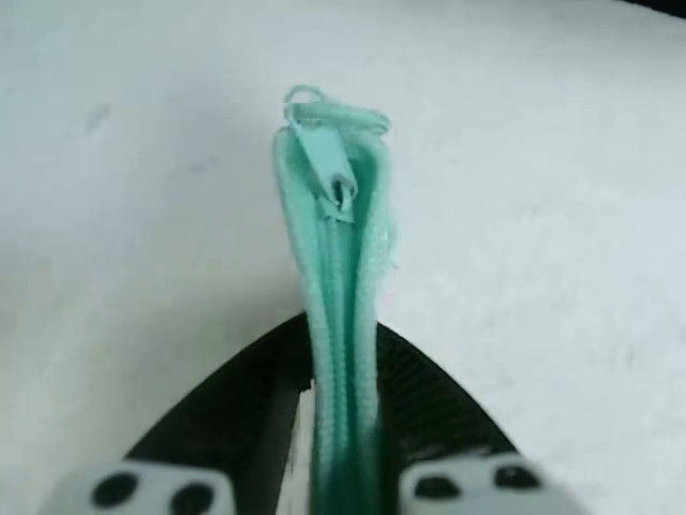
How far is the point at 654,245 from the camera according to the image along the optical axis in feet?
0.982

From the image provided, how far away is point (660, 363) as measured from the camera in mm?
283

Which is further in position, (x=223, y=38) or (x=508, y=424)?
(x=223, y=38)

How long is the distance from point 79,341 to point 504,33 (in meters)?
0.348

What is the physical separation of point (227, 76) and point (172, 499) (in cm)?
32.3

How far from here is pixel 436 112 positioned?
327mm

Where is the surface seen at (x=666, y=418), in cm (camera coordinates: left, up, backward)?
(-17.8, -9.2, -27.6)

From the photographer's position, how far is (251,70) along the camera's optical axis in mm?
343

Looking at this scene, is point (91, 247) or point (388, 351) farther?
point (91, 247)

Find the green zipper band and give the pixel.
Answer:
(334,279)

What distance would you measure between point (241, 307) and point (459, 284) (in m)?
0.137

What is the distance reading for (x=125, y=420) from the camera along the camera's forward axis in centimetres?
29.2

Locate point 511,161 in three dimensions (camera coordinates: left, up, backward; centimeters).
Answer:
(-10.3, 6.3, -31.7)

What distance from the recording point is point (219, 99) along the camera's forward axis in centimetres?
33.9

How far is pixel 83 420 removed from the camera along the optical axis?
29.3cm

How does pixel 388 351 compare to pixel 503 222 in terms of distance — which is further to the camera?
pixel 503 222

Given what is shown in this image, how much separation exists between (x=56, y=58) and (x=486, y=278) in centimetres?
34.4

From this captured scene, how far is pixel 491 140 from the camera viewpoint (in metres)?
0.321
